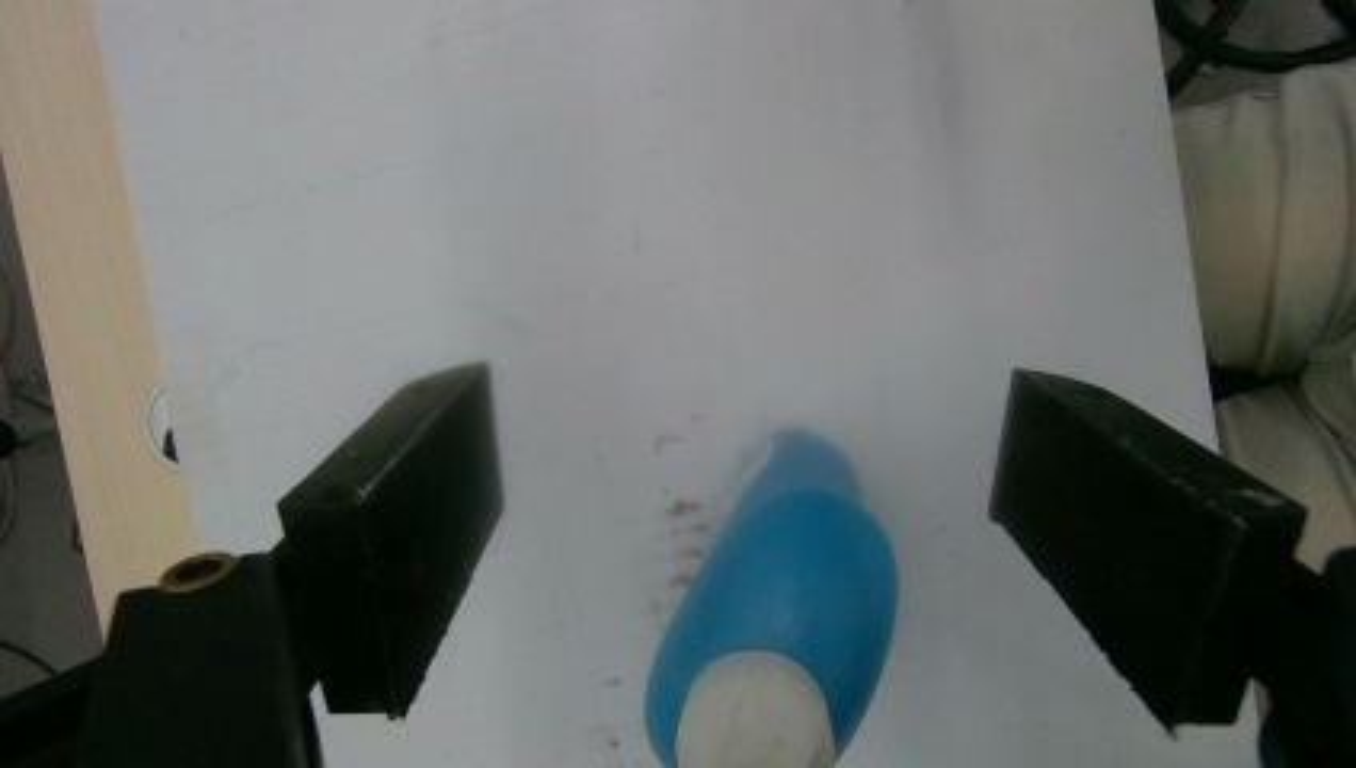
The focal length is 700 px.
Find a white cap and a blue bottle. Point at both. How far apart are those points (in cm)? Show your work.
White cap: at (756, 712), depth ≈ 13.9 cm
Blue bottle: at (769, 660), depth ≈ 15.0 cm
Offset across the image ≈ 0.7 cm
Depth offset = 15.0 - 13.9 = 1.1 cm
Straight-line distance = √(offset across the image² + depth offset²) = √(0.7² + 1.1²) = 1.3 cm
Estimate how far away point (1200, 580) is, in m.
0.07
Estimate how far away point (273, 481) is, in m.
0.36
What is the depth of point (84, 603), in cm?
117.7
